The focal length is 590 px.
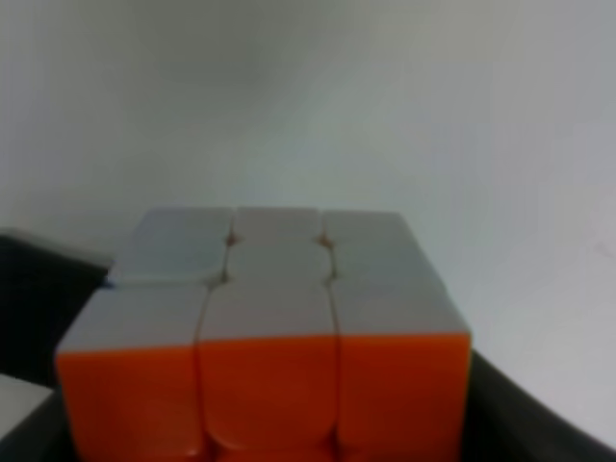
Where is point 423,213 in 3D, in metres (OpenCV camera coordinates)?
(0.055, -0.015, 0.297)

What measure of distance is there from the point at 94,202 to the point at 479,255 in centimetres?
20.7

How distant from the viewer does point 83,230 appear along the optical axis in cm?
32.9

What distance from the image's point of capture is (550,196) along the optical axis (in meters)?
0.29

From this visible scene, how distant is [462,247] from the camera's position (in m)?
0.30

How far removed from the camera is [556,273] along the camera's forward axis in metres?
0.29

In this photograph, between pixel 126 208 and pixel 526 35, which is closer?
pixel 526 35

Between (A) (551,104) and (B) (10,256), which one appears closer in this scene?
(A) (551,104)

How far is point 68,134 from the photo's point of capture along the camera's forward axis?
12.60 inches

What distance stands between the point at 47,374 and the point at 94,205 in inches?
4.03

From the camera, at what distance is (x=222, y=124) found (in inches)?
12.02

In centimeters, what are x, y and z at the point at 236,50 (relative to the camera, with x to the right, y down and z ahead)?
(-3.9, -9.6, 29.7)

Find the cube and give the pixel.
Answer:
(265, 326)

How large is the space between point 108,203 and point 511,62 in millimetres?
219

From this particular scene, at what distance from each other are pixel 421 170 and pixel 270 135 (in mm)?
78

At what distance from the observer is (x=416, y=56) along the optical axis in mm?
284

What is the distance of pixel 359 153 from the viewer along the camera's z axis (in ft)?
0.97
